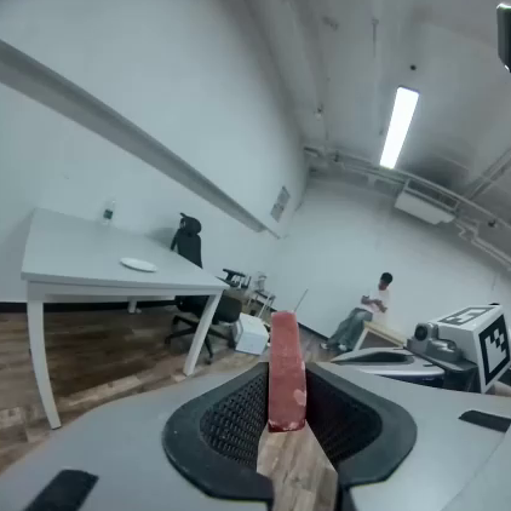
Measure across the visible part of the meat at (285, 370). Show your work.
True size: about 2.0 cm
Opposite edges: (268, 370), (304, 371)
Apparent size = sqrt((304 - 268)^2 + (371 - 370)^2) = 36 px
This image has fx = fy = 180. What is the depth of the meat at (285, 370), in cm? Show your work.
Distance from the camera = focal length * true size / apparent size = 180 * 2.0 / 36 = 10.0 cm
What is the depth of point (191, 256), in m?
1.63
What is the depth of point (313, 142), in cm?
261.6
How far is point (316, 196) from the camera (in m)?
3.51
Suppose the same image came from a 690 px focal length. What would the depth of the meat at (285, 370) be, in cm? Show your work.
Distance from the camera = focal length * true size / apparent size = 690 * 2.0 / 36 = 38.3 cm
